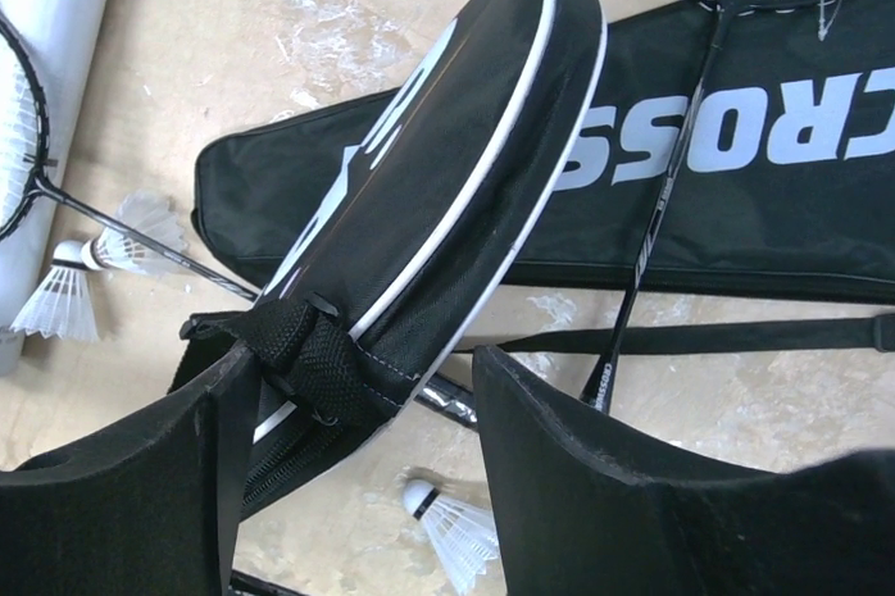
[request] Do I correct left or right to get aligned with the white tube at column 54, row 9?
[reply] left
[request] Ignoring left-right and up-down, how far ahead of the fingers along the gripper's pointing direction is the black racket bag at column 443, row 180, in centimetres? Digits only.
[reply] 4.1
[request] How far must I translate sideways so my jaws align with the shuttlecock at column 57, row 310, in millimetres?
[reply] 239 left
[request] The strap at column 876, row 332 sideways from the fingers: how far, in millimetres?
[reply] 314 right
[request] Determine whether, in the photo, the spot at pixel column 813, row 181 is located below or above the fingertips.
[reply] Above
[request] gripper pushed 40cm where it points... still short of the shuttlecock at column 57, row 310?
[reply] No
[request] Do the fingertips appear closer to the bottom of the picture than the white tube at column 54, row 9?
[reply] Yes
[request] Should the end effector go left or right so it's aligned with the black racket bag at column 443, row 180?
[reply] right
